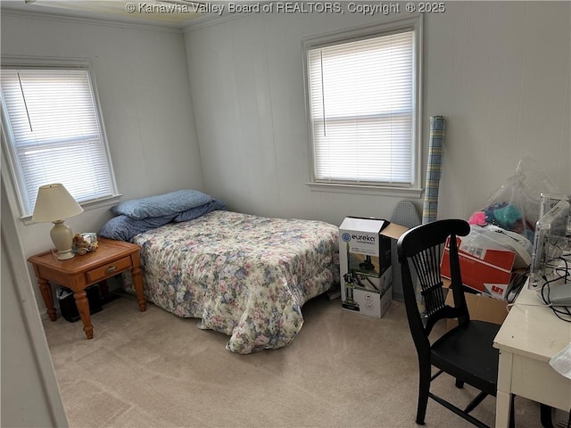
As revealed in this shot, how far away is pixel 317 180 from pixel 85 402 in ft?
7.78

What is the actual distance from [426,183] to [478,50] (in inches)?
35.9

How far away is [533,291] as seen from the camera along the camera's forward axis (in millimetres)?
1611

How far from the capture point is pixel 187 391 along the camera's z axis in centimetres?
229

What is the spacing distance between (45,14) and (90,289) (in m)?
2.20

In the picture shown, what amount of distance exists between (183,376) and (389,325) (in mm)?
1444

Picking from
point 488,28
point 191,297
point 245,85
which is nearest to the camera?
point 488,28

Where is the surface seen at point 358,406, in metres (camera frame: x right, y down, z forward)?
(0.39, 1.02, 2.09)

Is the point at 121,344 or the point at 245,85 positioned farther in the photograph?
the point at 245,85

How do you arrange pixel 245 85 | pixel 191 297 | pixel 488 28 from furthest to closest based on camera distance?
pixel 245 85
pixel 191 297
pixel 488 28

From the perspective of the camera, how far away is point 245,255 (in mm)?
2771

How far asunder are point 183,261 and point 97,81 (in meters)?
1.81

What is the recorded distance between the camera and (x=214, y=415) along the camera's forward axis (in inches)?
82.3

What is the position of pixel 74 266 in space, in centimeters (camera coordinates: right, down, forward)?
(-153, 38, 286)

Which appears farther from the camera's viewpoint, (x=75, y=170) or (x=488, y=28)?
(x=75, y=170)

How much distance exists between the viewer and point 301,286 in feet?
9.48

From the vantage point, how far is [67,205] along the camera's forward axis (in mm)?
2877

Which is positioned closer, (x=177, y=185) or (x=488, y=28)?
(x=488, y=28)

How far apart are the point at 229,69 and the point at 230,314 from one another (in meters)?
2.33

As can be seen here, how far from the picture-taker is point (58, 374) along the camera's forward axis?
2.53 meters

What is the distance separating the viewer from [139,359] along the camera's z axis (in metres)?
2.62

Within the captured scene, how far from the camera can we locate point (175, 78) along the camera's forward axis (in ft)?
13.2

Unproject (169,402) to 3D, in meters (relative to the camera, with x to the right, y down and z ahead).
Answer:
(-0.65, 1.06, 2.21)
